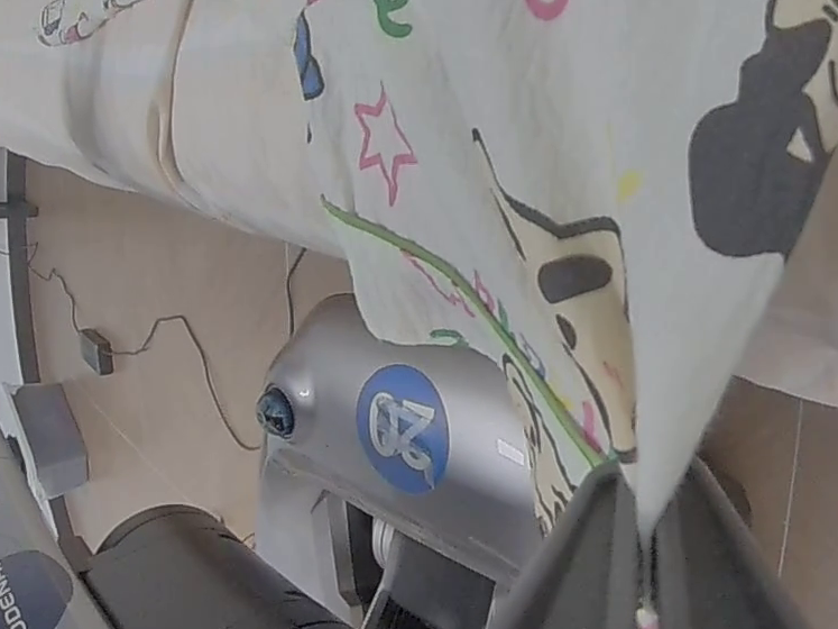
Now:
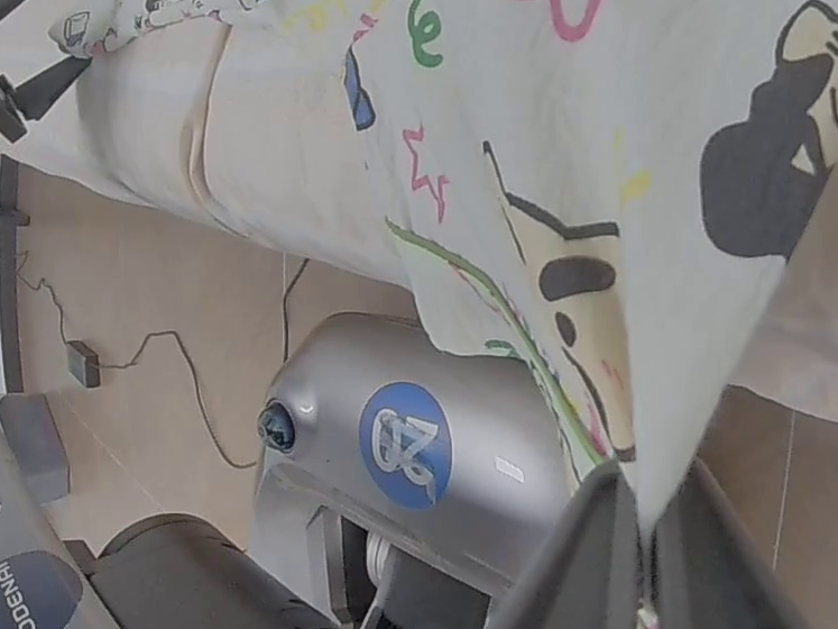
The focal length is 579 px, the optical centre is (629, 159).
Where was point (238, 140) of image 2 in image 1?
[203, 121]
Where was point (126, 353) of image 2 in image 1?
[137, 338]
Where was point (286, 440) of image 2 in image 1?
[286, 426]
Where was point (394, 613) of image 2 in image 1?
[401, 597]
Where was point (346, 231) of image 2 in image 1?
[310, 214]
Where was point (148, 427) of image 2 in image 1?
[161, 412]
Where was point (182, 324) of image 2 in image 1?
[189, 308]
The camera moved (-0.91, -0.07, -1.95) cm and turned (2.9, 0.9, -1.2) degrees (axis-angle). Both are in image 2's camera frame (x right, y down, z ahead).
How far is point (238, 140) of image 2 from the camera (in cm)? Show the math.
In image 1: (203, 121)
Lens distortion: too large to triangulate
Depth by eye ≈ 22.9 cm
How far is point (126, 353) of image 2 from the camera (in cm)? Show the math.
In image 1: (137, 338)
Lens distortion: too large to triangulate
Depth by eye ≈ 114.1 cm
